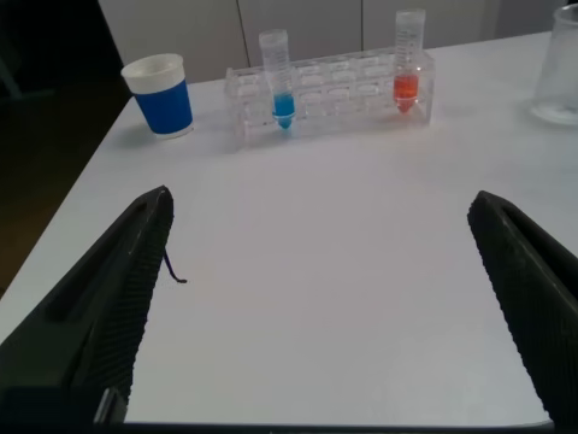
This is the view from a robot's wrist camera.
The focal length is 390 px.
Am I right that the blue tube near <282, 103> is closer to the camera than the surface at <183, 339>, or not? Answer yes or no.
no
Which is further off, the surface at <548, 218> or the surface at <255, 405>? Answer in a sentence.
The surface at <548, 218> is the farther one.
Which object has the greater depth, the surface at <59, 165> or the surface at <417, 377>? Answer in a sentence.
My answer is the surface at <59, 165>.
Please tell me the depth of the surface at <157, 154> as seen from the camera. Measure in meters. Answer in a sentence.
The surface at <157, 154> sits about 0.495 metres away.
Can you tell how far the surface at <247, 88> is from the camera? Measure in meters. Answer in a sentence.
The surface at <247, 88> sits about 0.469 metres away.
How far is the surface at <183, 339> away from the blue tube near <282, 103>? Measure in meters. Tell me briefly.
roughly 0.285 metres
